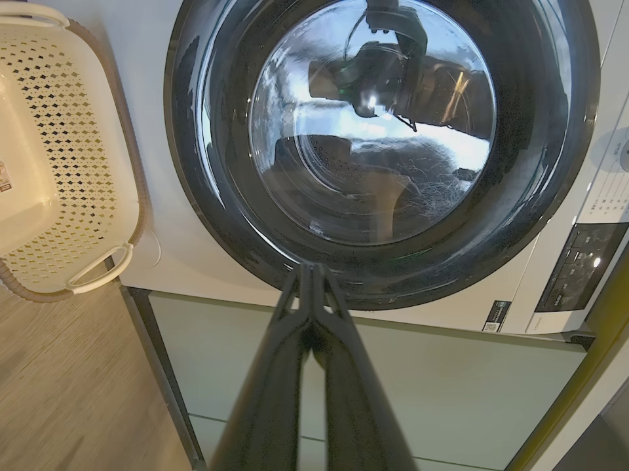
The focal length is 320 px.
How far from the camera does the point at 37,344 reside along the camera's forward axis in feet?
1.573

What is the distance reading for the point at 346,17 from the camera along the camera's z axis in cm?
34.5

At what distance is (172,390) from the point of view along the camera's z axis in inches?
34.12

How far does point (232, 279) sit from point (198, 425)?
1.763 ft

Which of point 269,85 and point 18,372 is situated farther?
point 18,372

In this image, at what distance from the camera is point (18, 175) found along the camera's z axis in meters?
0.424

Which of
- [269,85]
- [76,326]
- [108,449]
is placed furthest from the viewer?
[108,449]

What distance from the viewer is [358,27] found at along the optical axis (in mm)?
348

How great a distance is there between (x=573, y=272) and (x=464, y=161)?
219 mm

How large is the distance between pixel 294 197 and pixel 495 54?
11.28 inches

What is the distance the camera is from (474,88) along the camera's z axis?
35.7 centimetres

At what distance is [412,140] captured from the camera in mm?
395

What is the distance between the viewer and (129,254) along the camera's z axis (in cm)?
44.9

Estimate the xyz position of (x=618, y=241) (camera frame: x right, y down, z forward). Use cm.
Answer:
(39.5, 0.8, 40.5)

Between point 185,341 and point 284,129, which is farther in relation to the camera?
point 185,341

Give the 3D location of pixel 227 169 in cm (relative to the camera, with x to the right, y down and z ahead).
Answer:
(-11.6, -8.8, 42.3)

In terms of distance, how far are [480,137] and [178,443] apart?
3.622 feet

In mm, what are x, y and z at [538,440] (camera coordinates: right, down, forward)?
(422, 388, 595)

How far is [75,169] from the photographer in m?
0.461

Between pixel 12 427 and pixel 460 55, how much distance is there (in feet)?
2.553

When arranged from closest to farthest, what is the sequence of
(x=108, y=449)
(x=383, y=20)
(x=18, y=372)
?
(x=383, y=20) → (x=18, y=372) → (x=108, y=449)

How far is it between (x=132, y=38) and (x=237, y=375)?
0.623m

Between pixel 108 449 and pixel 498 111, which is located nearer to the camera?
pixel 498 111
